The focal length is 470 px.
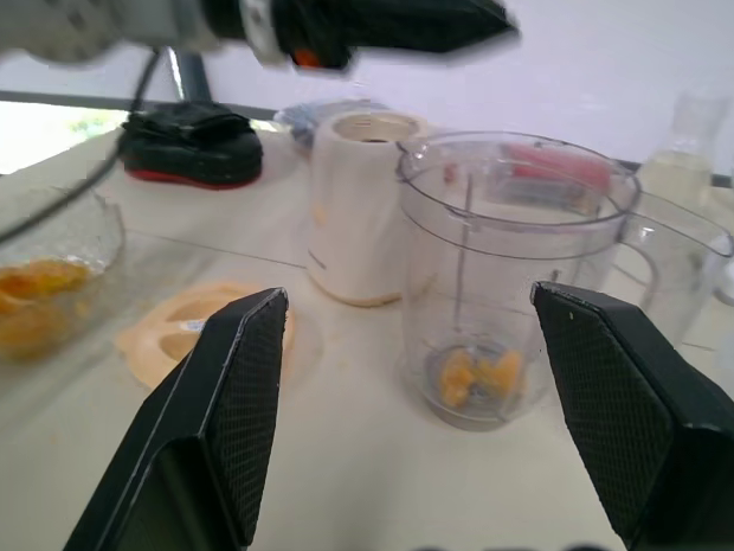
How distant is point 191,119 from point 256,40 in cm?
48.4

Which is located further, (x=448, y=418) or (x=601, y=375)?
(x=448, y=418)

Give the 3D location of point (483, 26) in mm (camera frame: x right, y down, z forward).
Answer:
(47, -101, 187)

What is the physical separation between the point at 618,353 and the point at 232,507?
59mm

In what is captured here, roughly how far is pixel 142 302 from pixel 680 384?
0.45m

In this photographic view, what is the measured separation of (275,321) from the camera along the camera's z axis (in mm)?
91

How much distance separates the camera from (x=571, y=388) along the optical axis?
0.08 m

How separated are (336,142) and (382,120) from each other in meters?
0.09

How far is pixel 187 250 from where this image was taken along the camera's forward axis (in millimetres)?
510

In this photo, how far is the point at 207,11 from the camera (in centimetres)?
22.6

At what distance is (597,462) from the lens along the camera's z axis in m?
0.07

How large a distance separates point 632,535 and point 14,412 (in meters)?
0.40

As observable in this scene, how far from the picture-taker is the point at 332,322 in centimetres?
42.3

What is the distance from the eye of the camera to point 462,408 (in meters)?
0.31

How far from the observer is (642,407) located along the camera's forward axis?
6.3 cm

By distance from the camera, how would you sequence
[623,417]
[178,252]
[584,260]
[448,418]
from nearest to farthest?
[623,417] < [584,260] < [448,418] < [178,252]

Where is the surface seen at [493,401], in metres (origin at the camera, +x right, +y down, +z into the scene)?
(0.082, 0.082, 0.304)

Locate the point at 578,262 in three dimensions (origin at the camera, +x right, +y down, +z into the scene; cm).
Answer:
(10.0, -0.6, 21.9)

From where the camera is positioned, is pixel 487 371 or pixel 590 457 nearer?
pixel 590 457

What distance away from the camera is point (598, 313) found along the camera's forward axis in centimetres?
7.7

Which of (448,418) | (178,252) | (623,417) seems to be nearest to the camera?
(623,417)

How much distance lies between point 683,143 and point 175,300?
21.49 inches

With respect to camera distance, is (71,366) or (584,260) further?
(71,366)
